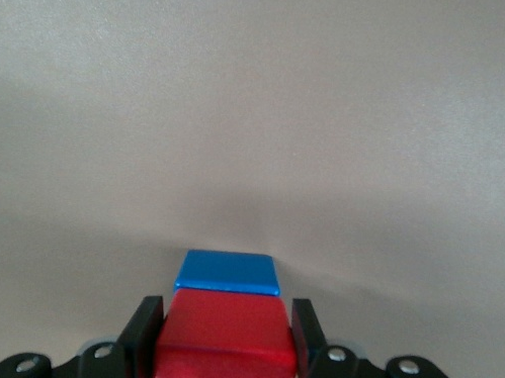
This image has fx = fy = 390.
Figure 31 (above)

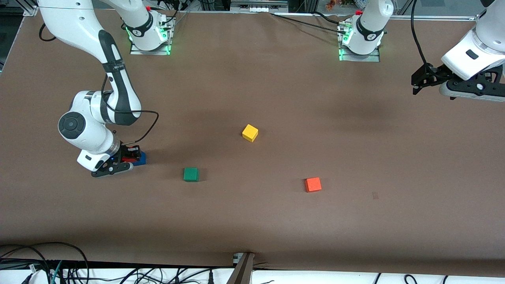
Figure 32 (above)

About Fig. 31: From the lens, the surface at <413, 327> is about nine inches away.
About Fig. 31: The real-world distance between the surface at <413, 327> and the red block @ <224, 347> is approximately six inches.
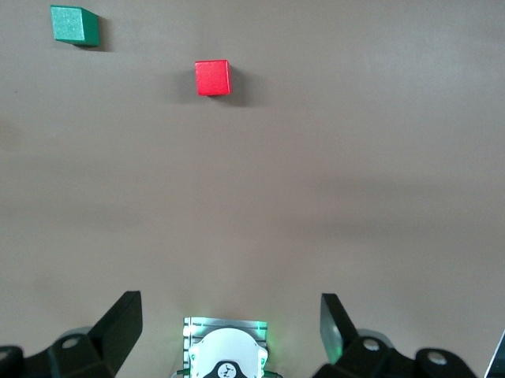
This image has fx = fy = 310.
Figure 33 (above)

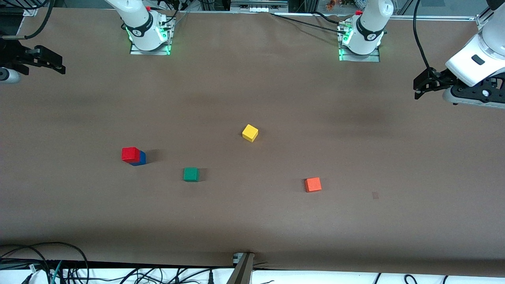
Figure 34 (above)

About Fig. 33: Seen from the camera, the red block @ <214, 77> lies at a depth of nineteen inches.
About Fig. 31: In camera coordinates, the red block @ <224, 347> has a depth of five inches.
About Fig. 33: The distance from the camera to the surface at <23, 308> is twenty-seven inches.
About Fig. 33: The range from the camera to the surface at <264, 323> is twenty-eight inches.
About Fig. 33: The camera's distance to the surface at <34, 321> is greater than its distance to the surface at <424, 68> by six inches.
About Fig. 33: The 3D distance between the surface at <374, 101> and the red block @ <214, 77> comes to twelve inches.
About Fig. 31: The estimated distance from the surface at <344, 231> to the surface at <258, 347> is four inches.
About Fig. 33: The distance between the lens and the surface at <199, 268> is twenty-six inches.
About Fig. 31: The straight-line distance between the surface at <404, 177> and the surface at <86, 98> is seven inches.
